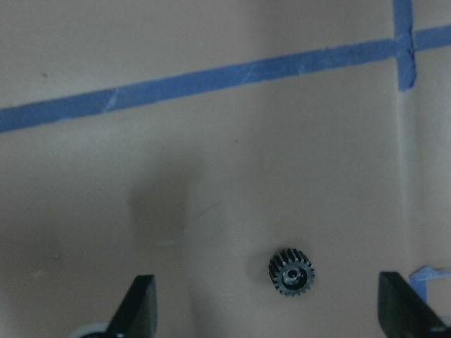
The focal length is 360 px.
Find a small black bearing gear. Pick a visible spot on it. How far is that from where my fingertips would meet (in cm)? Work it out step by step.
Where the fingertips would meet: at (264, 281), depth ≈ 16.0 cm
Small black bearing gear: at (291, 269), depth ≈ 18.3 cm
Forward = object depth - fingertip depth = 18.3 - 16.0 = 2.3 cm
Right of the fingertips ≈ 1.5 cm
Down from the fingertips ≈ 0.2 cm
Distance = √(forward² + right² + down²) = √(2.3² + 1.5² + 0.2²) = 2.8 cm
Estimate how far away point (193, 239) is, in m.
0.18
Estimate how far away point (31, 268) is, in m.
0.17
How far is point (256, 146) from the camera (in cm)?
17.4
